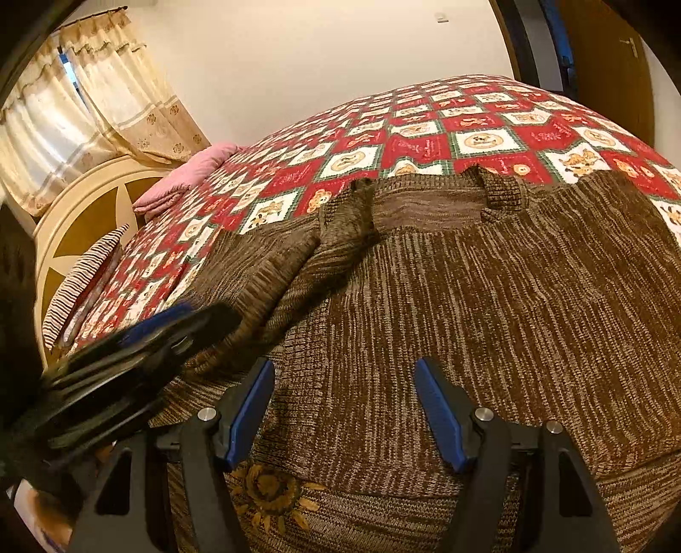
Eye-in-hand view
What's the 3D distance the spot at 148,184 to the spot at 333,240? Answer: about 63.3in
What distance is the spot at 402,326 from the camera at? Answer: about 5.0in
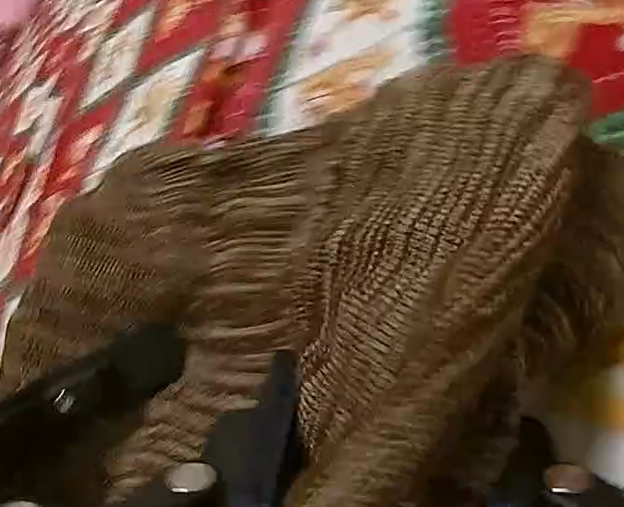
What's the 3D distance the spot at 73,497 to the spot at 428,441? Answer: about 4.7in
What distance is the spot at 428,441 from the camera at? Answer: about 3.1in
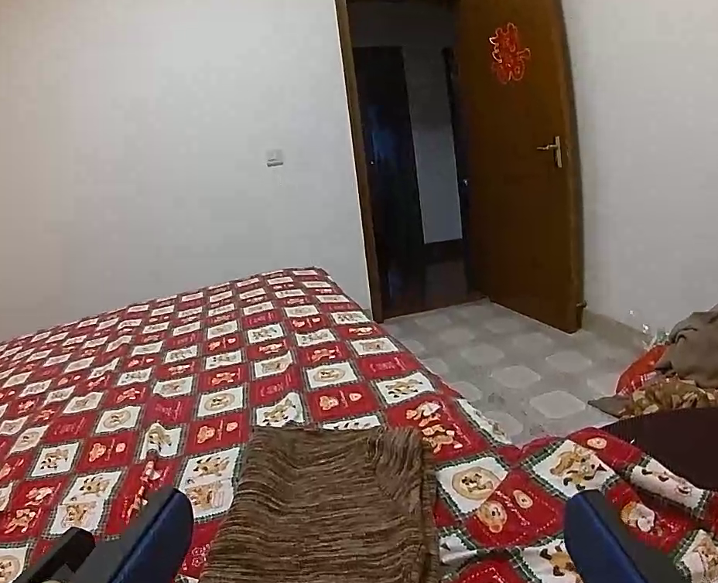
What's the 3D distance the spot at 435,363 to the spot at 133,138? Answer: about 76.4in
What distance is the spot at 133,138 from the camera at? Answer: about 87.3in
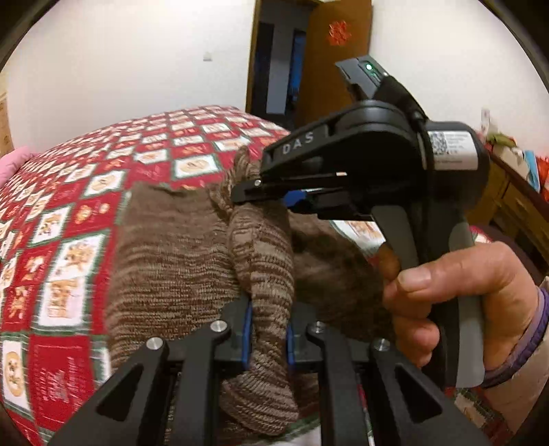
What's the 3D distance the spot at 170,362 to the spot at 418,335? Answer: about 4.3in
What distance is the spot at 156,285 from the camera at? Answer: about 5.1in
